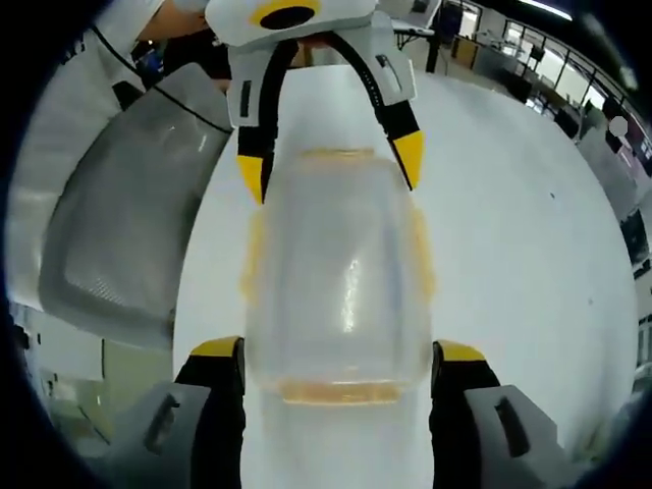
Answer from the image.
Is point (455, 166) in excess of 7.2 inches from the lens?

Yes

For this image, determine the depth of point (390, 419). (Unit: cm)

Roughly 14 centimeters

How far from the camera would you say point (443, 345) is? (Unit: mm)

Roughly 93 millimeters

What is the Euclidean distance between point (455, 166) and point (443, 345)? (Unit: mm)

Roughly 263 millimeters

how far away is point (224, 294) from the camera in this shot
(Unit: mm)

Roughly 196 millimeters

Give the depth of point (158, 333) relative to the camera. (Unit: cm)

Roughly 16 centimeters

